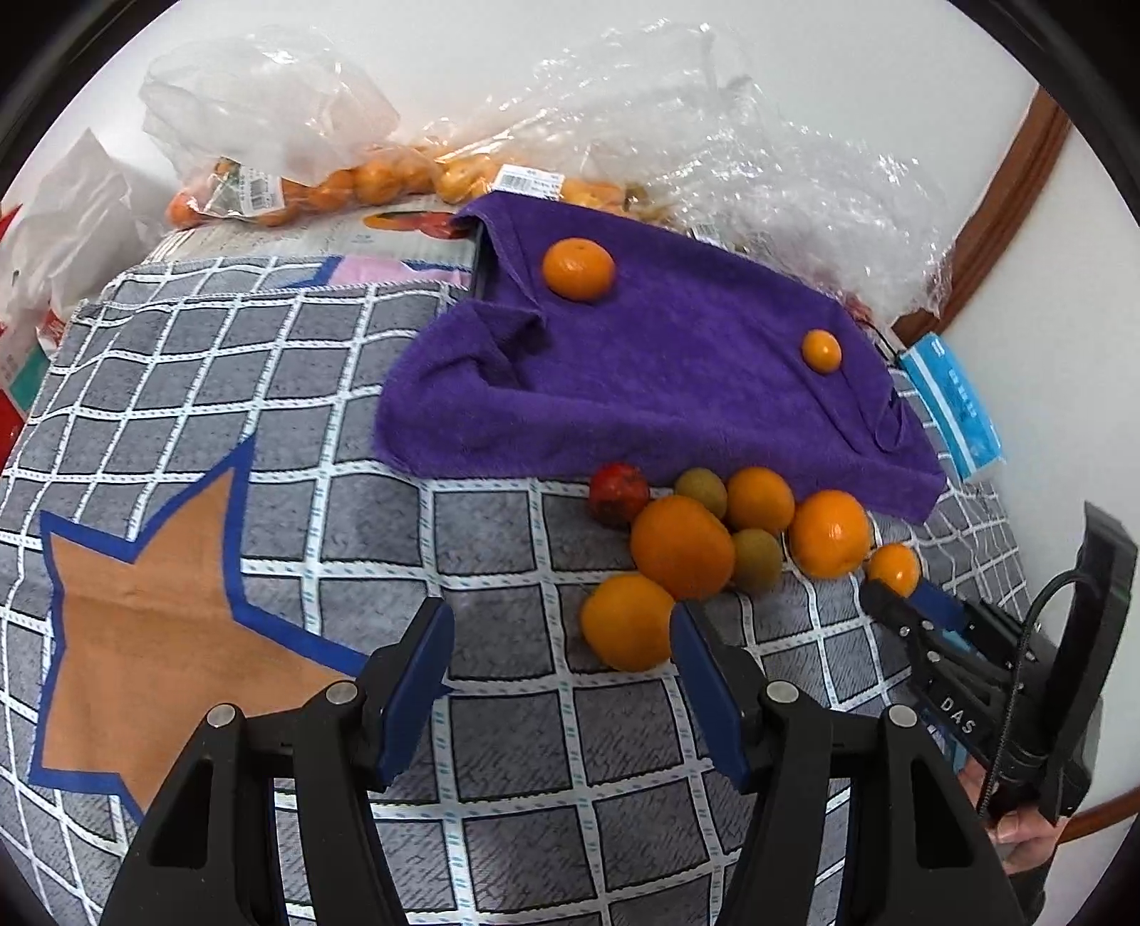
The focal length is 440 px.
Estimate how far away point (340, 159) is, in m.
0.193
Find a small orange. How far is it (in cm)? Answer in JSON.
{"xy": [893, 568], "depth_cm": 18.1}
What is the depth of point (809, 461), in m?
0.184
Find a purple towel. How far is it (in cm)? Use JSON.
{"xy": [656, 378], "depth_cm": 22.4}
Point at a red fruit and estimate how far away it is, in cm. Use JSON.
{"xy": [618, 493], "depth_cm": 16.1}
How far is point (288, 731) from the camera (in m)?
0.063
